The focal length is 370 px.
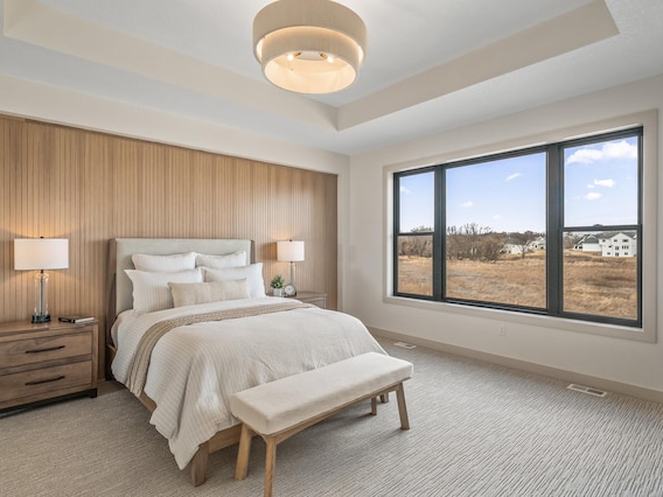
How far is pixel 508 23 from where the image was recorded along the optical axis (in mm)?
2728

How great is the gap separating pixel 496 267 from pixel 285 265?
107 inches

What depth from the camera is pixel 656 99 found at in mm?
2931

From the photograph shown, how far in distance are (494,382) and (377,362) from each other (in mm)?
1534

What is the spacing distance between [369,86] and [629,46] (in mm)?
2172

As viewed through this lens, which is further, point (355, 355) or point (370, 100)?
point (370, 100)

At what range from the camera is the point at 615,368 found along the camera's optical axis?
315 centimetres

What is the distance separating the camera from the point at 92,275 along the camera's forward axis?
3.58m

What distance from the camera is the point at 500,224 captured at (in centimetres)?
417

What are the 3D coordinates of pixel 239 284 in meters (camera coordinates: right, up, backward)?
(-0.94, -0.37, -3.79)

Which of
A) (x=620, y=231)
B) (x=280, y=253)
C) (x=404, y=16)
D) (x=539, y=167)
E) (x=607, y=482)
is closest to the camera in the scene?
(x=607, y=482)

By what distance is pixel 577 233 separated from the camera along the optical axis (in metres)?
3.52

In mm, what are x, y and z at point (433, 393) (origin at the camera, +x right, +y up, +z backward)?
(893, -1268, -3178)

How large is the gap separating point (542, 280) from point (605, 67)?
202 cm

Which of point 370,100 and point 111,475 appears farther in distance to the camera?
point 370,100

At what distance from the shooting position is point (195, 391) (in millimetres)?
2119

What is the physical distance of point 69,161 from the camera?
3443mm

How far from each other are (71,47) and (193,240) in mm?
1975

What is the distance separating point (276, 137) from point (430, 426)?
146 inches

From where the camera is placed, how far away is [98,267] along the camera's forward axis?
3.61 meters

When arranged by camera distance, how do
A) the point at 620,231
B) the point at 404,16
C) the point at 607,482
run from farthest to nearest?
the point at 620,231, the point at 404,16, the point at 607,482

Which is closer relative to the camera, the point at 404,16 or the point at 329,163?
the point at 404,16

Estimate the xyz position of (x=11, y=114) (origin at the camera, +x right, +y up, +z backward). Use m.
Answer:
(-2.65, 1.11, -3.12)
